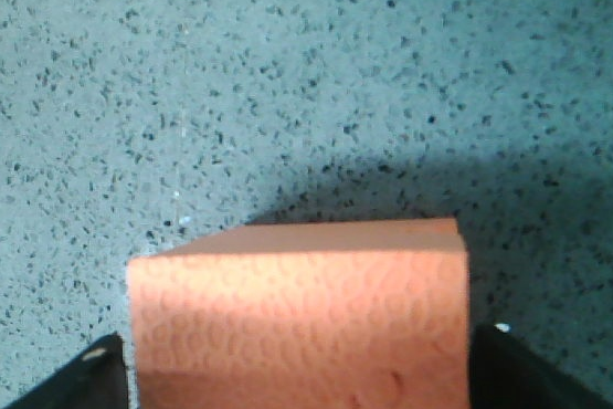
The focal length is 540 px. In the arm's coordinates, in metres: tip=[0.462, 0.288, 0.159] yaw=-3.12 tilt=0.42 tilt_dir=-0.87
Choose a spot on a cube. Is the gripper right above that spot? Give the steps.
Cube: pixel (300, 356)
Spot straight below the gripper: (309, 372)
Offset right in the picture ≈ 0.005 m
Offset up in the picture ≈ 0.011 m
Picture right, in the arm's axes = (cos(yaw), sin(yaw)) = (cos(-3.12), sin(-3.12)) = (-1.000, -0.022)
Picture up, in the arm's axes = (-sin(yaw), cos(yaw)) = (0.022, -1.000)
Move = offset right * picture right + offset up * picture up = 0.005 * (-1.000, -0.022) + 0.011 * (0.022, -1.000) = (-0.005, -0.011) m
Goal = tip + move = (0.462, 0.288) + (-0.005, -0.011) = (0.457, 0.277) m
Distance to move = sqrt((-0.005)^2 + (-0.011)^2) = 0.012 m
Lined up (within 0.02 m)? 0.012 < 0.02, so yes
